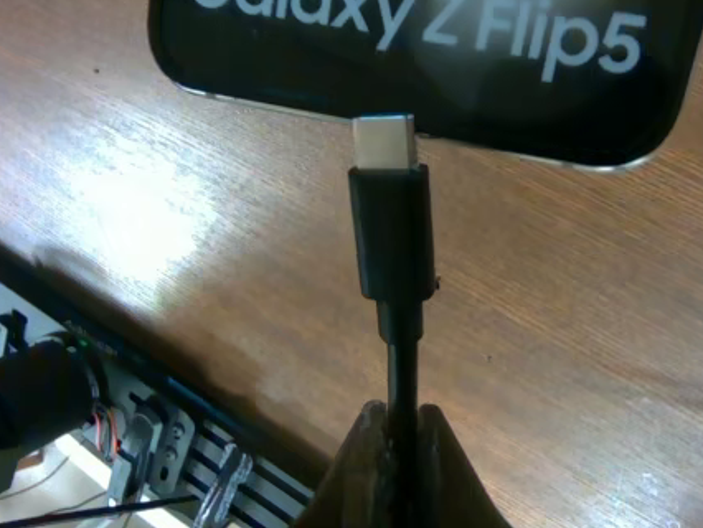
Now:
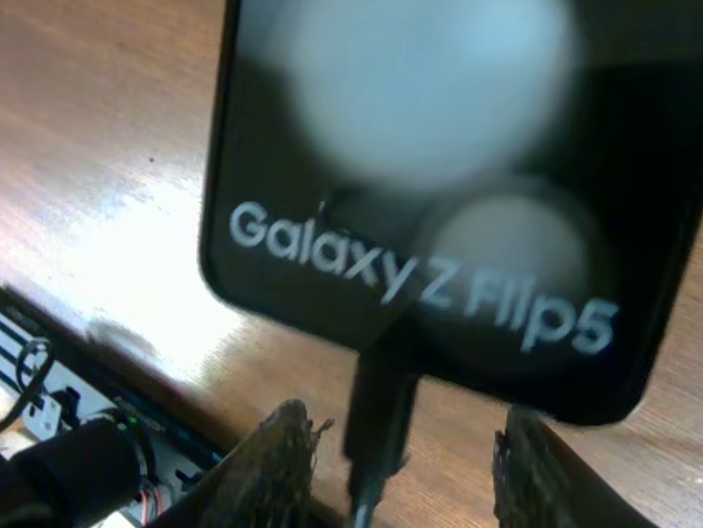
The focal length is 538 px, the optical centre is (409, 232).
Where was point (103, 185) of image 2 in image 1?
[44, 98]
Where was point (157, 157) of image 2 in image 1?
[103, 68]
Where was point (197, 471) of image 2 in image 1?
[151, 393]
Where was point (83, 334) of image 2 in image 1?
[29, 257]
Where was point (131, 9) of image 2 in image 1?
out of view
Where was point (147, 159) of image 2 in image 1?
[92, 70]
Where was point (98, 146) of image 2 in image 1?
[37, 54]
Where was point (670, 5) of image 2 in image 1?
out of view
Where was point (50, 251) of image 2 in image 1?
out of view
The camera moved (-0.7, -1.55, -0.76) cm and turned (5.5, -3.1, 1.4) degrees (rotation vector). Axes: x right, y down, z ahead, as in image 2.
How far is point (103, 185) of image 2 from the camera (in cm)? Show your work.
Match in image 1: (44, 98)
Lens distortion: small
With the camera's turn undone = (44, 98) rotated by (-5.5, 3.1, -1.4) degrees = (89, 163)
Parallax in y = 163 − 185 = -22 px
Pixels from centre = 163 − 232 = -69 px
Depth = (focal length × move down − pixels from centre × move ahead) / parallax = (538 × (-1.55) − (-69) × (-0.76)) / (-22) = (-833.9 − 52.44) / (-22) = -886.34 / (-22) = 40.3 cm
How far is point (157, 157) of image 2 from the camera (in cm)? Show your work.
Match in image 1: (103, 68)
Lens distortion: small
With the camera's turn undone = (103, 68) rotated by (-5.5, 3.1, -1.4) degrees = (144, 133)
Parallax in y = 133 − 157 = -24 px
Pixels from centre = 133 − 232 = -99 px
Depth = (focal length × move down − pixels from centre × move ahead) / parallax = (538 × (-1.55) − (-99) × (-0.76)) / (-24) = (-833.9 − 75.24) / (-24) = -909.14 / (-24) = 37.9 cm
